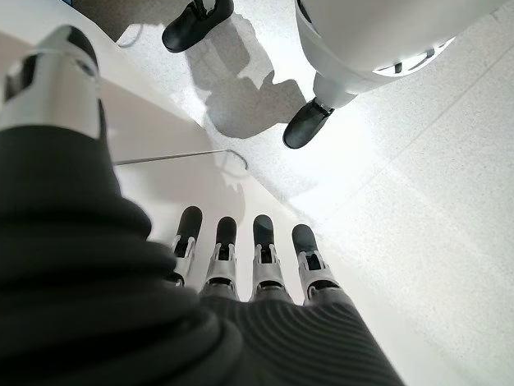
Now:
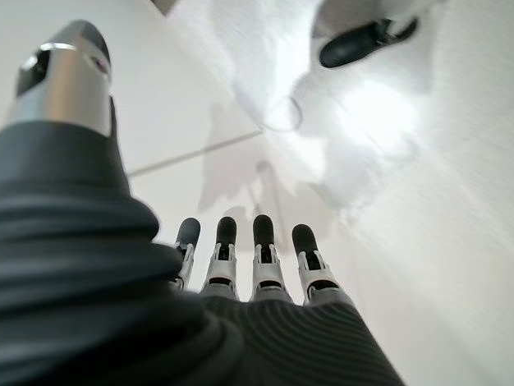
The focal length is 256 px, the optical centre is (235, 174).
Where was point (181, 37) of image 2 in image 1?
[131, 59]
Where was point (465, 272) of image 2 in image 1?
[429, 272]
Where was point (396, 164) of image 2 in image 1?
[352, 174]
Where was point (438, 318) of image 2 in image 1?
[415, 324]
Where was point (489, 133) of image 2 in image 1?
[426, 139]
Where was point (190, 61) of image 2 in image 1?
[143, 79]
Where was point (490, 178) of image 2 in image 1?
[434, 179]
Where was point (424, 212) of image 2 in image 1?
[384, 217]
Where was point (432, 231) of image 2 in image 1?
[394, 235]
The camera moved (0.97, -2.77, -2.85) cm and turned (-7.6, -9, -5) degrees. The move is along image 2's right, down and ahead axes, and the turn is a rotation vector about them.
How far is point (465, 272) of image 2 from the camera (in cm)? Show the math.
In image 1: (429, 272)
Lens distortion: too large to triangulate
Depth ≈ 58.5 cm
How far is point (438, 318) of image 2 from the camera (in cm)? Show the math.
In image 1: (415, 324)
Lens distortion: too large to triangulate
Depth ≈ 59.2 cm
